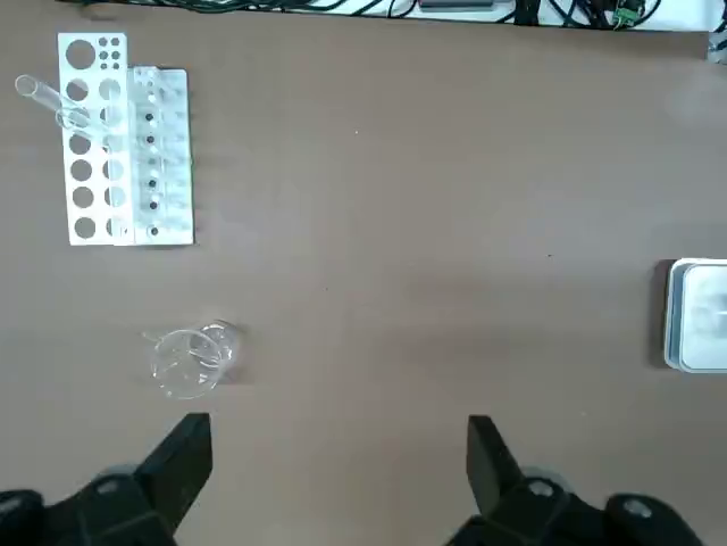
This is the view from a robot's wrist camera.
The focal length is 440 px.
> Estimate how far from the lens the spot at pixel (307, 391) is.
approx. 589 millimeters
> need distance the spot at pixel (307, 391) to the spot at pixel (267, 82)
approx. 407 millimeters
> How much is the distance from the spot at pixel (333, 122) to the spot at pixel (361, 406)?
approx. 377 millimeters
> Give the depth of the spot at pixel (627, 32) relative to the camera.
approx. 578 millimeters
> Guess how far the spot at pixel (333, 122) is from the lens.
approx. 571 millimeters
> I'm wondering how far the spot at pixel (629, 436) is from the spot at pixel (83, 55).
approx. 837 millimeters
